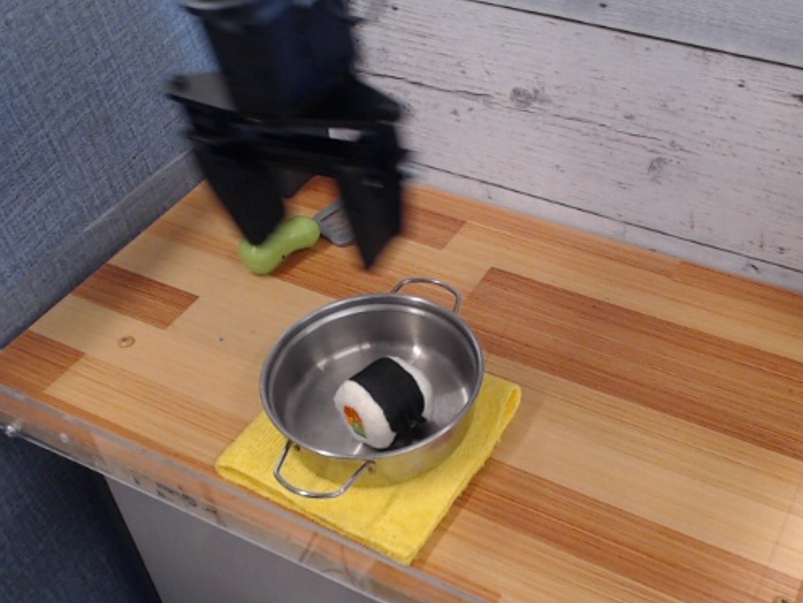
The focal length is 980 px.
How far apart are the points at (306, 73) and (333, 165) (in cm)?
3.4
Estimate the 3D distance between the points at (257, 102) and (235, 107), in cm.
1.2
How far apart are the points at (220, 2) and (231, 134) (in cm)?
7.1
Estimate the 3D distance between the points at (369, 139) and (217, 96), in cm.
6.2
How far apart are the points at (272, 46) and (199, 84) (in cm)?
5.8
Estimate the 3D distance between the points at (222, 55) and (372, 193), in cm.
6.8
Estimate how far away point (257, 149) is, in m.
0.372
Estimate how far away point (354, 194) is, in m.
0.352
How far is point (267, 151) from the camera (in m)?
0.370
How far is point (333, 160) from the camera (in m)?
0.358
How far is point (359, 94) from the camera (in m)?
0.347
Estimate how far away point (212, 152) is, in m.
0.370
